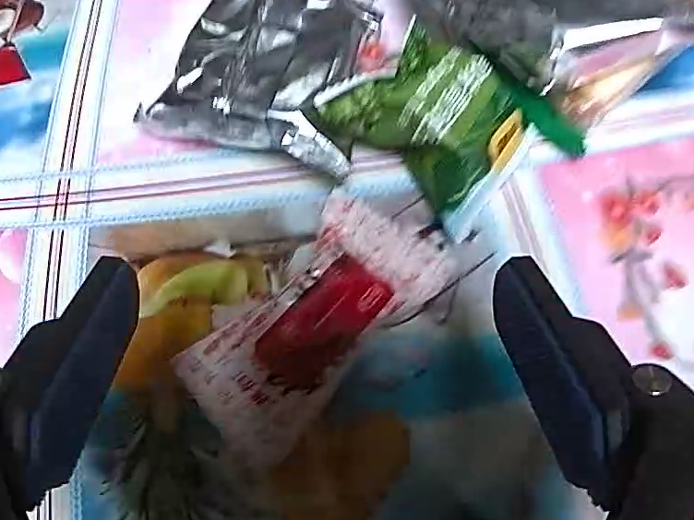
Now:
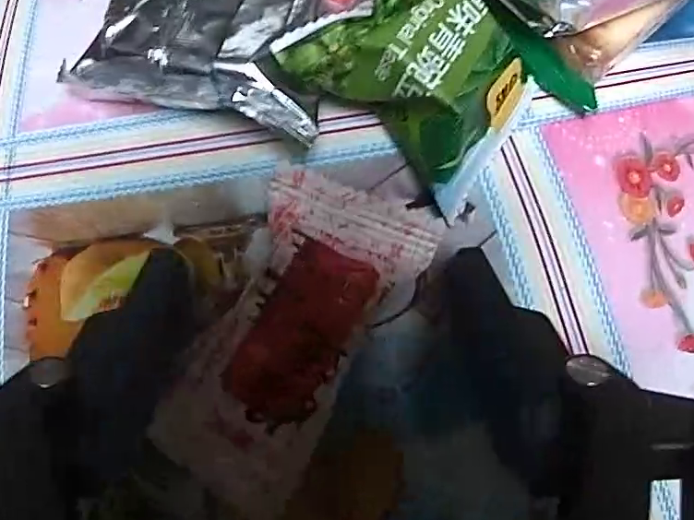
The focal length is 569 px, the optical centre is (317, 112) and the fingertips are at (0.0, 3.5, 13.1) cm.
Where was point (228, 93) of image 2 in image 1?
[278, 136]
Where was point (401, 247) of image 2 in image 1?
[420, 264]
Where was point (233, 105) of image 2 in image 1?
[283, 147]
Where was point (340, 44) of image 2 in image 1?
[369, 98]
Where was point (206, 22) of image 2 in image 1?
[261, 78]
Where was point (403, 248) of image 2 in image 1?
[422, 265]
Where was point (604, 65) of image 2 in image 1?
[593, 115]
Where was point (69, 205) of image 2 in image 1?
[142, 223]
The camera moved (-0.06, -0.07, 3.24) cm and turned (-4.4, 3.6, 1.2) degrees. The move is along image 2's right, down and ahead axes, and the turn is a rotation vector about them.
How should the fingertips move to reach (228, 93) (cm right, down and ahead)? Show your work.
Same point in image 1: (278, 136)
Lens distortion: too large to triangulate
Estimated depth ≈ 13.6 cm
Right of the camera = (x - centre x) * depth / focal length = (228 - 317) * 13.6 / 569 = -2.1 cm
Down from the camera = (y - centre y) * depth / focal length = (93 - 112) * 13.6 / 569 = -0.5 cm
From the fingertips = (right, down, depth) - fingertips = (-2.1, -0.5, 13.6) - (0.0, 3.5, 13.1) = (-2.1, -4.0, 0.5) cm
If I closed now, would that point be between the fingertips? no
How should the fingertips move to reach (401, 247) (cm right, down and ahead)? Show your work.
Same point in image 1: (420, 264)
Lens distortion: too large to triangulate
Estimated depth ≈ 11.8 cm
Right of the camera = (x - centre x) * depth / focal length = (401 - 317) * 11.8 / 569 = 1.7 cm
Down from the camera = (y - centre y) * depth / focal length = (247 - 112) * 11.8 / 569 = 2.8 cm
From the fingertips = (right, down, depth) - fingertips = (1.7, 2.8, 11.8) - (0.0, 3.5, 13.1) = (1.7, -0.7, -1.3) cm
If I closed now, would that point be between the fingertips? yes
